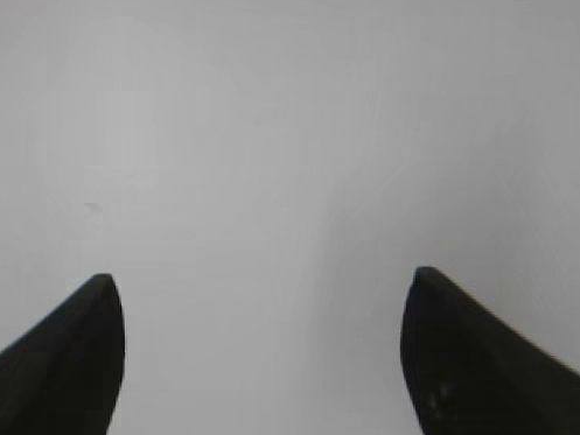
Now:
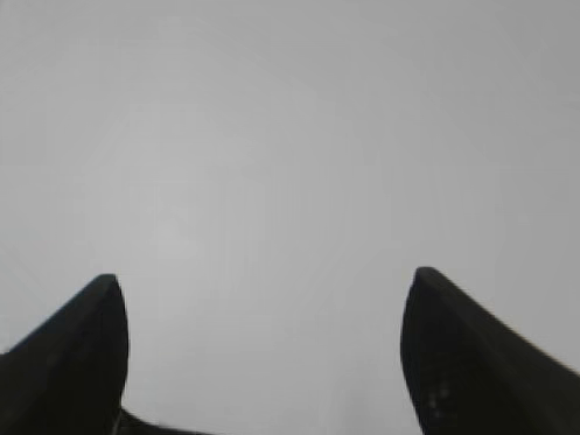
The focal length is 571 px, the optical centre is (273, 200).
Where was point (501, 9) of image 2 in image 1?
hidden
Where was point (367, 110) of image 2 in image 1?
[287, 401]
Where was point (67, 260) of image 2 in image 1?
out of view
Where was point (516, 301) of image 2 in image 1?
out of view
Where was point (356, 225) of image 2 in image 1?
out of view
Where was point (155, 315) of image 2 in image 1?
out of view
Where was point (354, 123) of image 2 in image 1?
[274, 414]
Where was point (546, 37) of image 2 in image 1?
hidden
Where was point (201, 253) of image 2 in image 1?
out of view
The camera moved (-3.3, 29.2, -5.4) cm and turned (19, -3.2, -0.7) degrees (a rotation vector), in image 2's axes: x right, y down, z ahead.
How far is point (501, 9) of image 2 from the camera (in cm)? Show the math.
Same point in image 1: hidden, so can't triangulate
Depth by eye ≈ 36.2 cm
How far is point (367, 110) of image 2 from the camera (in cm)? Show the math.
Same point in image 1: (287, 401)
Lens distortion: small
With the camera's turn undone = (287, 401) rotated by (-19, 3.2, 0.7) degrees = (321, 654)
Shift in y = 654 - 110 = 544 px
Pixels from centre = 654 - 200 = 454 px
Depth = (focal length · move down - pixels from centre · move ahead) / shift = (571 · 29.2 - 454 · (-5.4)) / 544 = (16673.2 - (-2451.6)) / 544 = 19124.8 / 544 = 35.2 cm
